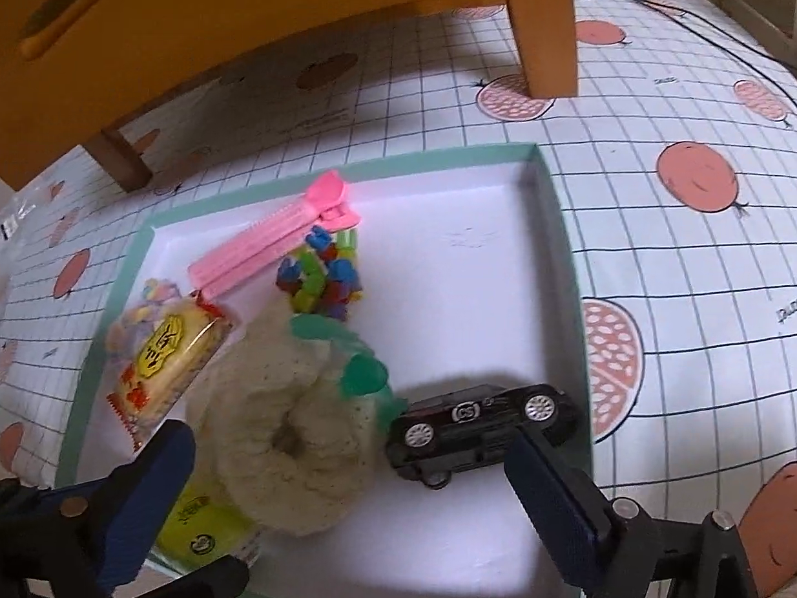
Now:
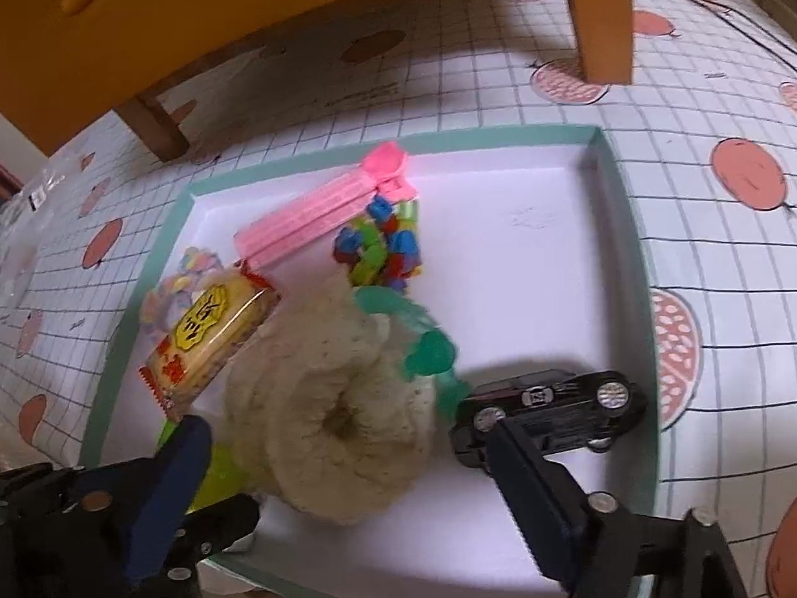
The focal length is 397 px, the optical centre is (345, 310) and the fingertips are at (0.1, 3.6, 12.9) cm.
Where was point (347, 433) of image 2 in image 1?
[297, 450]
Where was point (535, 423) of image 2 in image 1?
[466, 437]
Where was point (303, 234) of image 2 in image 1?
[251, 264]
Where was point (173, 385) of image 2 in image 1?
[137, 411]
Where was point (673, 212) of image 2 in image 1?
[614, 222]
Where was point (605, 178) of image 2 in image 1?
[543, 193]
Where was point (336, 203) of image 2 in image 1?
[281, 234]
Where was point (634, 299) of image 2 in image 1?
[568, 312]
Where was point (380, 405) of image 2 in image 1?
[324, 422]
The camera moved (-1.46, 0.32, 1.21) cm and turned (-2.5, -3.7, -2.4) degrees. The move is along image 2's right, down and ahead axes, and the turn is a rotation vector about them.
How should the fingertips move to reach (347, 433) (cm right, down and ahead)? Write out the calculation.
In image 1: (297, 450)
Lens distortion: too large to triangulate
Depth by eye ≈ 15.8 cm
Right of the camera ≈ 0.1 cm
Down from the camera ≈ 5.1 cm
From the fingertips = (right, down, depth) - fingertips = (0.1, 5.1, 15.8) - (0.1, 3.6, 12.9) = (0.0, 1.5, 2.9) cm
Between the fingers? no
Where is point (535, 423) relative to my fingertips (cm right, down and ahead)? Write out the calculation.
In image 1: (466, 437)
Lens distortion: too large to triangulate
Depth by eye ≈ 11.9 cm
Right of the camera ≈ 6.4 cm
Down from the camera ≈ 3.8 cm
From the fingertips = (right, down, depth) - fingertips = (6.4, 3.8, 11.9) - (0.1, 3.6, 12.9) = (6.3, 0.2, -1.0) cm
Between the fingers? no
